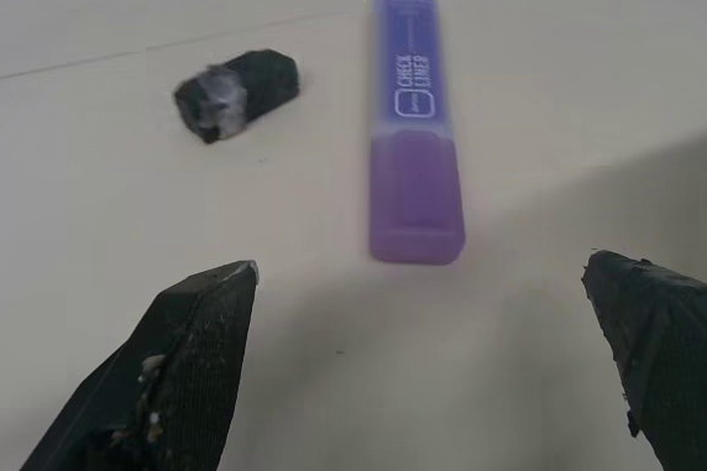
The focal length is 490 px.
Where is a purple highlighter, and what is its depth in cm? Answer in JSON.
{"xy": [414, 179], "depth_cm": 13.6}
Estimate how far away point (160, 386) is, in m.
0.06
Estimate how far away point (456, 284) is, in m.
0.14
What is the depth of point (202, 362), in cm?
7.2
